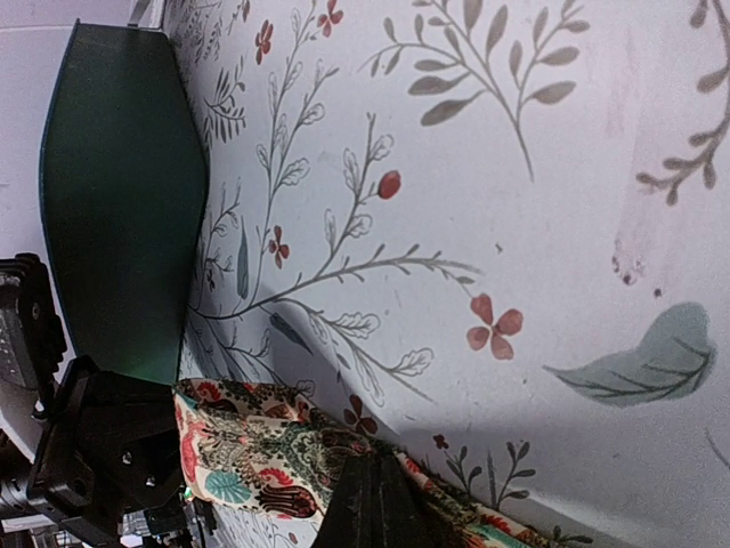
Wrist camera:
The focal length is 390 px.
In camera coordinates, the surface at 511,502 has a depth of 6.7 centimeters.
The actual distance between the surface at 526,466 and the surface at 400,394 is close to 3.5 centimeters.
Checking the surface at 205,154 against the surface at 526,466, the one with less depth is the surface at 526,466.
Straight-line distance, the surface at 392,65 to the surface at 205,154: 14.0 centimeters.
